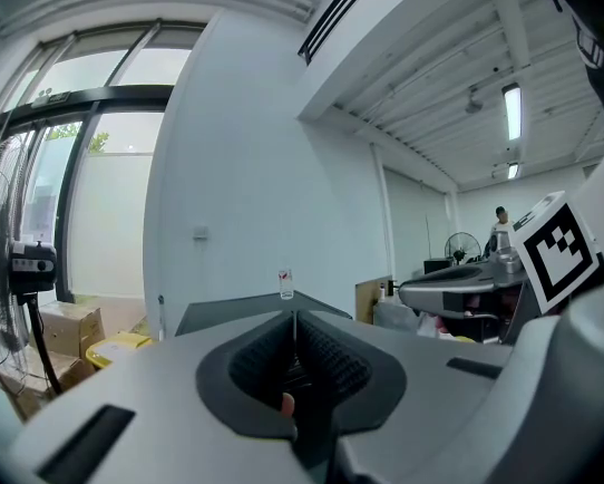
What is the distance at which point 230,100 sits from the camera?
115.2cm

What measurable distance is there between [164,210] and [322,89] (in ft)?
5.270

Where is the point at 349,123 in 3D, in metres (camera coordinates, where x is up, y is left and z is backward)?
(1.441, -0.598, -1.745)

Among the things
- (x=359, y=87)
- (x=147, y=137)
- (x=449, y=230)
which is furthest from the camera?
(x=449, y=230)

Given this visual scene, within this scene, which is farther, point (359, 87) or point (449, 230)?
point (449, 230)

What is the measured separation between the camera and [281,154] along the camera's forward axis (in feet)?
4.525

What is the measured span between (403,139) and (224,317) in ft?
10.710

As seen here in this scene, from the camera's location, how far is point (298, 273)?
4.579 ft

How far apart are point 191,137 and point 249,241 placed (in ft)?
3.109

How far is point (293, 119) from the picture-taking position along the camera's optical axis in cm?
146.5

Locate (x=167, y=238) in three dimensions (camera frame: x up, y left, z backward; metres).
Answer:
(0.011, 0.894, -0.941)

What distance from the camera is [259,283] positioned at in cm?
123.2

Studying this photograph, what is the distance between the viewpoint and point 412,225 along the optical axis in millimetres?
2733

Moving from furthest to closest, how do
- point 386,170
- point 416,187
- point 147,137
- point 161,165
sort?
1. point 416,187
2. point 386,170
3. point 147,137
4. point 161,165

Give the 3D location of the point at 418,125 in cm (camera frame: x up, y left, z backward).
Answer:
(166.1, -173.5, -186.7)

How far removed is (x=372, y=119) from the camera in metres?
1.840

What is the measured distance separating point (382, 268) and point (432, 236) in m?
2.286

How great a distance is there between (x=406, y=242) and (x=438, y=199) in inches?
96.13

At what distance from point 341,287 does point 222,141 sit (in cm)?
168.8

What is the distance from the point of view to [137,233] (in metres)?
1.038

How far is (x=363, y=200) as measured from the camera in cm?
188.1

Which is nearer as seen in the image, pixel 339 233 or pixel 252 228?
pixel 252 228
